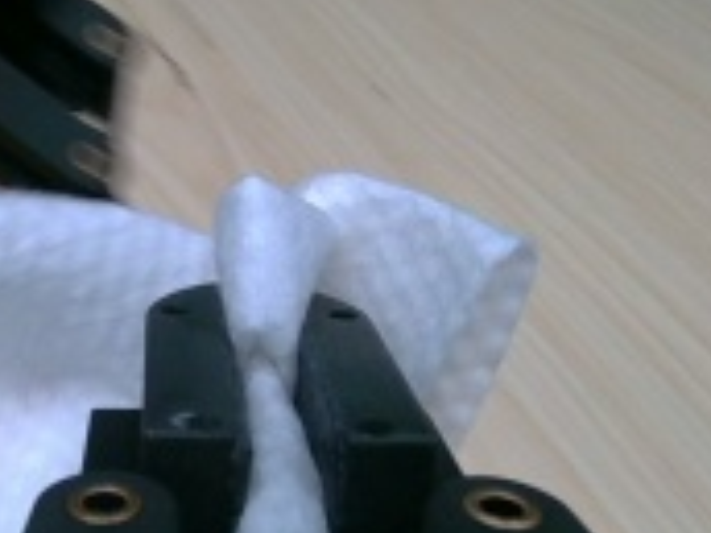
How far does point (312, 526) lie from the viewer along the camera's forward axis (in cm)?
7.7

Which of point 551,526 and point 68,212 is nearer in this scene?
point 551,526

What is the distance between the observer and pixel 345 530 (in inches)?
2.99

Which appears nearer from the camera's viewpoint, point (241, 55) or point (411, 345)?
point (411, 345)

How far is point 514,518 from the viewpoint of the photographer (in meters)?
0.070

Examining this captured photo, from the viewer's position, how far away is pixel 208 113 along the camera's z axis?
365mm

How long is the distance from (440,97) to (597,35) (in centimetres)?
12.1

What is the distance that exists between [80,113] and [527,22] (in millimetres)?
359

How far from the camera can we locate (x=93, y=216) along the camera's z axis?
4.87 inches

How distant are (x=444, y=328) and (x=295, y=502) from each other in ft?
0.182

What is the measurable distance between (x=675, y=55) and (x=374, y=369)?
17.48 inches

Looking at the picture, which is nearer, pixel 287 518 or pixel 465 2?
pixel 287 518

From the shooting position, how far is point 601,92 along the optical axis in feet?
1.465

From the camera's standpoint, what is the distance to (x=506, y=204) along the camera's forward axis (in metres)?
0.367

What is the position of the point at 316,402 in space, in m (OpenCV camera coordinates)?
(-0.004, 0.013, 0.086)

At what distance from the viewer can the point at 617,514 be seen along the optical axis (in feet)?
0.883

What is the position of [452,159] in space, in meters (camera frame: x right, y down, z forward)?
(0.037, -0.043, 0.380)
